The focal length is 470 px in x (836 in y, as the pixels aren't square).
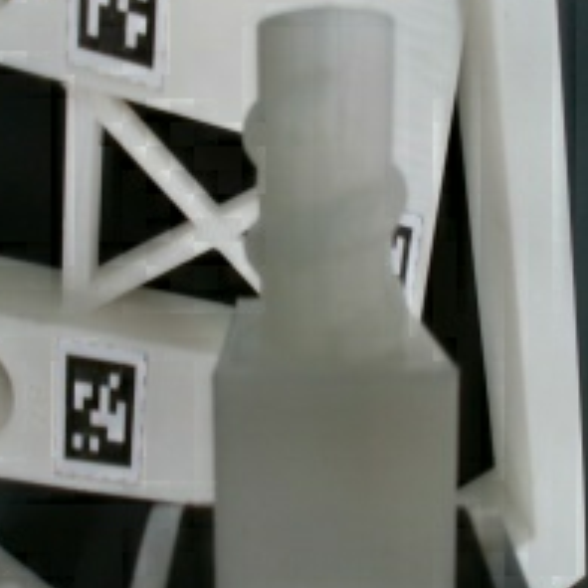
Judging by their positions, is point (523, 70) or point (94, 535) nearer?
point (523, 70)

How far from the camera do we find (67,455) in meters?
0.147

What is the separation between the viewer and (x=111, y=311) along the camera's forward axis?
0.151m

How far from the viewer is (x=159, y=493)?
15.3 cm

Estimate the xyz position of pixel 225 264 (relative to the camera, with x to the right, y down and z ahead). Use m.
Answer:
(-0.025, -0.006, 0.173)

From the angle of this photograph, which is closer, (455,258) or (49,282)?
(49,282)

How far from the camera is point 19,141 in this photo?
0.515 feet

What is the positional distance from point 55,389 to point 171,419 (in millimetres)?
34

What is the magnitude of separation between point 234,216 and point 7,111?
7.7 centimetres

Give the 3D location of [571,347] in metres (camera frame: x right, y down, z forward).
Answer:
(0.098, 0.011, 0.167)

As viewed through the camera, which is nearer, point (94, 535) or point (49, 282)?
point (49, 282)

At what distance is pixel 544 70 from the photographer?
0.147 metres

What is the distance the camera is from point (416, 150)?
155 mm

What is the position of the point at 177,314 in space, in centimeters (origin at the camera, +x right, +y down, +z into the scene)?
(-4.0, 0.4, 16.1)

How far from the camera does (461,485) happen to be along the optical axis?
203 mm

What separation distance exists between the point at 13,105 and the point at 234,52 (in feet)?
0.255

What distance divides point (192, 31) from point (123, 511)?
11.1cm

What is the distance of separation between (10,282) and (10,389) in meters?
0.020

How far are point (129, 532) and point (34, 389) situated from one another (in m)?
0.060

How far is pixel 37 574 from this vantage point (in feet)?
0.607

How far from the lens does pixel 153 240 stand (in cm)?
15.6
